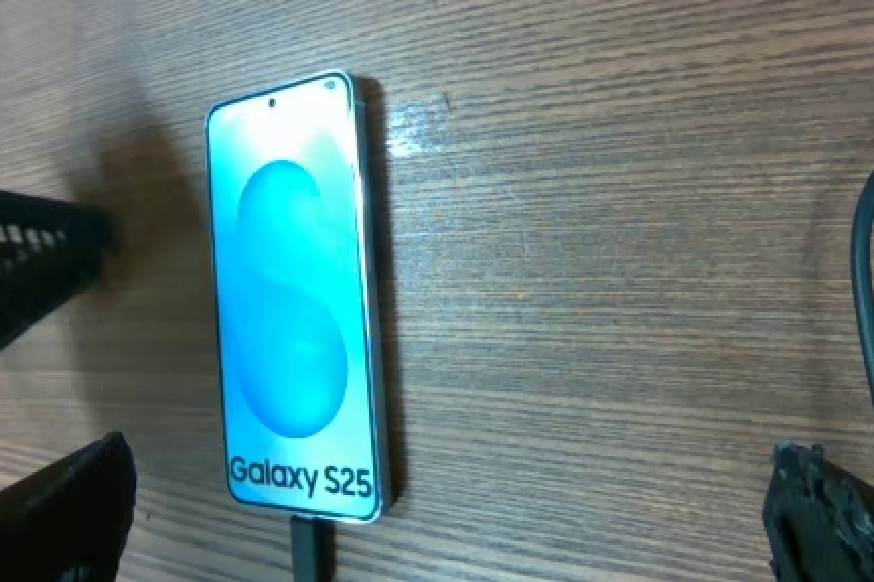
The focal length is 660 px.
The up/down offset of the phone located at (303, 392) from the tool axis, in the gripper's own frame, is 0.07 m down.
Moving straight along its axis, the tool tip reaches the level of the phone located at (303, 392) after 0.10 m.
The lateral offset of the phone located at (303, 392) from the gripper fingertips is 0.05 m left.
